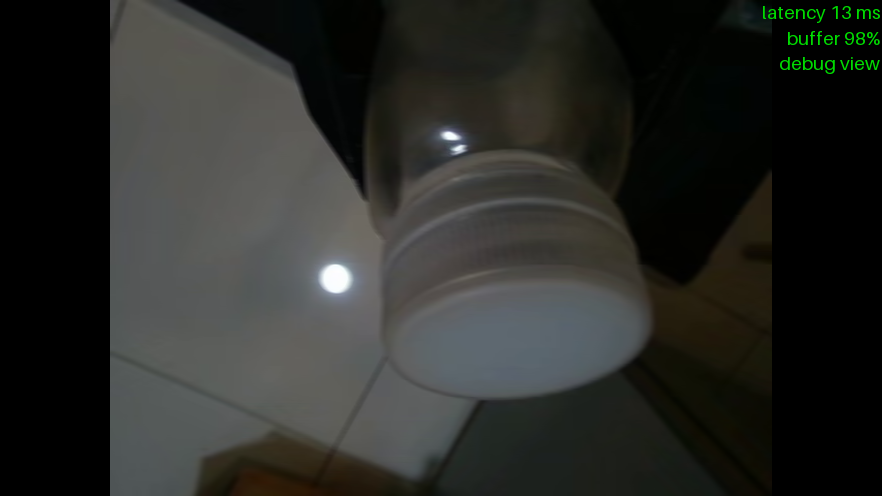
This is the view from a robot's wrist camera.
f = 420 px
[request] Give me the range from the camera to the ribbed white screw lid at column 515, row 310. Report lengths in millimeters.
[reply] 61
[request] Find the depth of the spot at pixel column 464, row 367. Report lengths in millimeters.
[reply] 72
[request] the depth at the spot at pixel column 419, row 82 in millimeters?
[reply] 71
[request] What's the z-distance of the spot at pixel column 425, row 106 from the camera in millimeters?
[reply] 70
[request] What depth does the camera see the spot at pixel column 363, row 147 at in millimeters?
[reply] 82
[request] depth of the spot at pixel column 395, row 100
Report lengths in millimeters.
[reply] 73
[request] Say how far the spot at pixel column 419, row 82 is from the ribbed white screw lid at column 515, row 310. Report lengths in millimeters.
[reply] 41
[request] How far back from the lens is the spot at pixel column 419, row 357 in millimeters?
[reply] 69
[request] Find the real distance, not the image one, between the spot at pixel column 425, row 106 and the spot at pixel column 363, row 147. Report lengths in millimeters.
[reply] 18
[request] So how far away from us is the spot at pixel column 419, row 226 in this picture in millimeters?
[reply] 64
